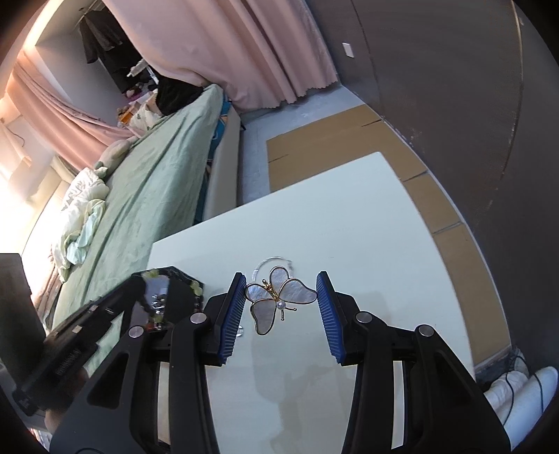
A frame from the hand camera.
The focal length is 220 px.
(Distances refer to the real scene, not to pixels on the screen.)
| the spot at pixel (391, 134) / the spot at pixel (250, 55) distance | 105.3 cm. |
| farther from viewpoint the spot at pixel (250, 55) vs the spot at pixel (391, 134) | The spot at pixel (250, 55). |
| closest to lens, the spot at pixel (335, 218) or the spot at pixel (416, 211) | The spot at pixel (416, 211). |
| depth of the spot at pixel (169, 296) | 21.5 cm. |
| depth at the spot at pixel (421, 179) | 69.4 cm. |
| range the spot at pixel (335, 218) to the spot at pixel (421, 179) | 68.3 cm. |
